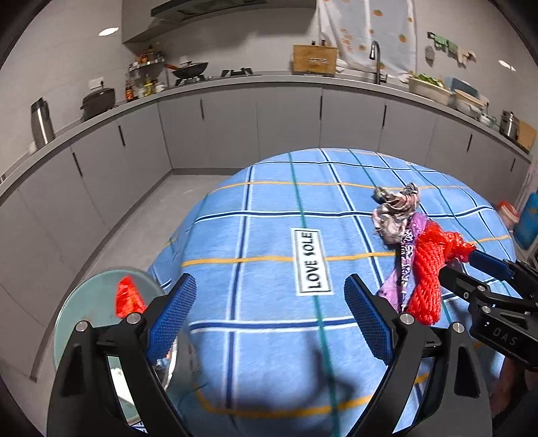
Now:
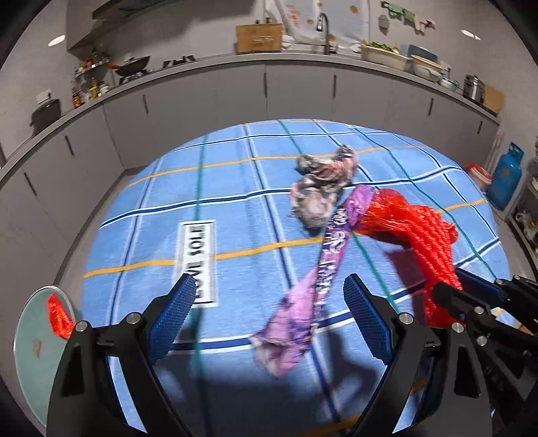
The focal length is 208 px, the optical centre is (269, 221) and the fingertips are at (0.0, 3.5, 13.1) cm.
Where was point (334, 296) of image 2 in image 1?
[411, 288]
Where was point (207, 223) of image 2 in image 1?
[313, 231]
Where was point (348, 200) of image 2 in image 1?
[412, 224]
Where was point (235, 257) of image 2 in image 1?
[340, 260]
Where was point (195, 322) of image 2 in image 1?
[318, 305]
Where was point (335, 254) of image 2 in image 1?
[409, 260]
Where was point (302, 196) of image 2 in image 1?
[383, 220]
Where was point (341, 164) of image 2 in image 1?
[409, 198]
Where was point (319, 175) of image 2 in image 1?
[392, 205]
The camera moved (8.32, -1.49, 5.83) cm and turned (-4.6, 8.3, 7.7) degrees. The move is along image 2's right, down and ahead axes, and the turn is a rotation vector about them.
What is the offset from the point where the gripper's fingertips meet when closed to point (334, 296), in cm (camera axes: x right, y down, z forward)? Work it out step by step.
Match in image 1: (411, 288)
Lens distortion: too large to triangulate
Depth ≈ 15.2 cm
Right of the camera ≈ 5.2 cm
Down from the camera ≈ 6.0 cm
From the fingertips = (right, down, depth) - fingertips = (5.2, 6.0, 15.2) - (0.0, 3.5, 13.1) = (5.2, 2.5, 2.1) cm
Would the fingertips close on that exact spot? no
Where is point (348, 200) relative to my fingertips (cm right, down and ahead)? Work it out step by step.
Match in image 1: (412, 224)
Lens distortion: too large to triangulate
Depth ≈ 19.4 cm
Right of the camera ≈ 7.8 cm
Down from the camera ≈ -2.0 cm
From the fingertips = (right, down, depth) - fingertips = (7.8, -2.0, 19.4) - (0.0, 3.5, 13.1) = (7.8, -5.5, 6.3) cm
Would the fingertips close on that exact spot? no
